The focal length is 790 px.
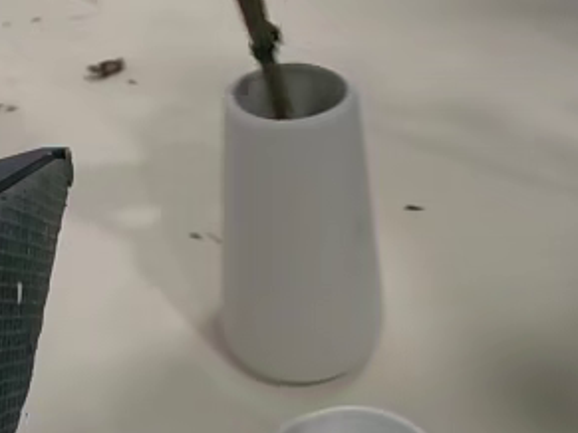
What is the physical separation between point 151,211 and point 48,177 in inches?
15.06

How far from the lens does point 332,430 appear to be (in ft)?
0.672

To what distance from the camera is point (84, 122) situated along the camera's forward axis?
56.8 centimetres

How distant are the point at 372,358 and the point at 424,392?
3.1 centimetres

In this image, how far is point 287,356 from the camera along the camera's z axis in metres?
0.366

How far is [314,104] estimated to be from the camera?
330mm

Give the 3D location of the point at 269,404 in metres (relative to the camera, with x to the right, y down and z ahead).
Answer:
(-0.009, 0.085, 0.368)

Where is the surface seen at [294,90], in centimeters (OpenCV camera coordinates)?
(0.2, -5.3, 32.7)

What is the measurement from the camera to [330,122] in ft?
1.004

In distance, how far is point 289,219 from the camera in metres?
0.331

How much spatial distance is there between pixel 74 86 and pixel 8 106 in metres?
0.053

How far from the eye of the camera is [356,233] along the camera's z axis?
0.349m

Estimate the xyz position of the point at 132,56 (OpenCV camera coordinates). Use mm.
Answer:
(-134, -136, 657)

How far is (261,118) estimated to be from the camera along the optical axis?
1.089ft

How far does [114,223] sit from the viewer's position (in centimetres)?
46.9
